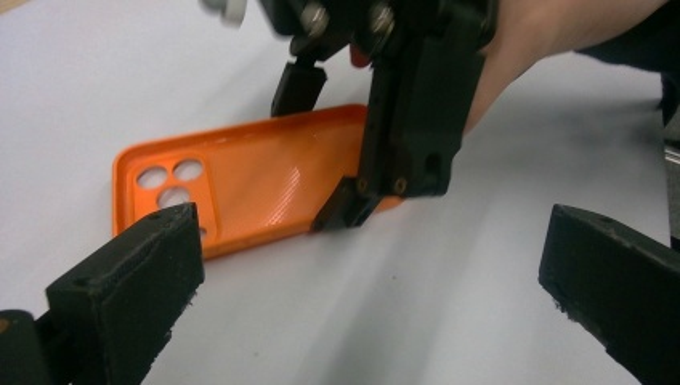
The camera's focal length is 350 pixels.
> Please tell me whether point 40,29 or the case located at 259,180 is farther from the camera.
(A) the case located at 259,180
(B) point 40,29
B
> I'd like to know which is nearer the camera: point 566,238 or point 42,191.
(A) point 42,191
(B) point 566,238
B
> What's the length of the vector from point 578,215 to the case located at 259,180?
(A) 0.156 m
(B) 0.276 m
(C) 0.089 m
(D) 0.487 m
A
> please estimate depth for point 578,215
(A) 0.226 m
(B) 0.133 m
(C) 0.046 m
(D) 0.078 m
D
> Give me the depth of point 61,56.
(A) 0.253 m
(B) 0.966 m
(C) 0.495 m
A
